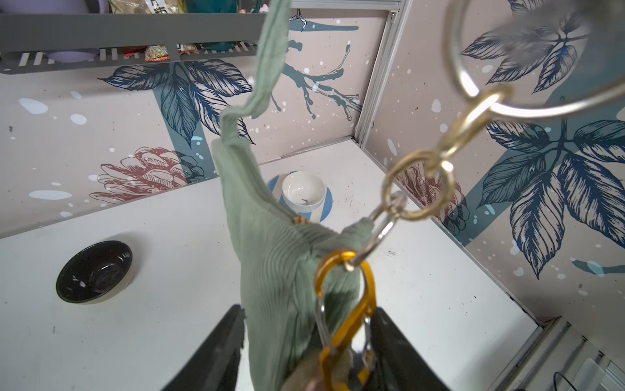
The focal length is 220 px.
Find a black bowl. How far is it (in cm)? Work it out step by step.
Position in the image: (96, 269)
Endpoints: (80, 251), (107, 291)
Size in pixels = √((107 - 80)² + (291 - 251)²) = 48 px
Physical size ≈ 9.2 cm
Depth = focal length · physical size / size in pixels = 220 · 9.2 / 48 = 42.2 cm
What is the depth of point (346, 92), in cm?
79.7
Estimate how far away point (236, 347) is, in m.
0.082
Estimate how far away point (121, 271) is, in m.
0.446
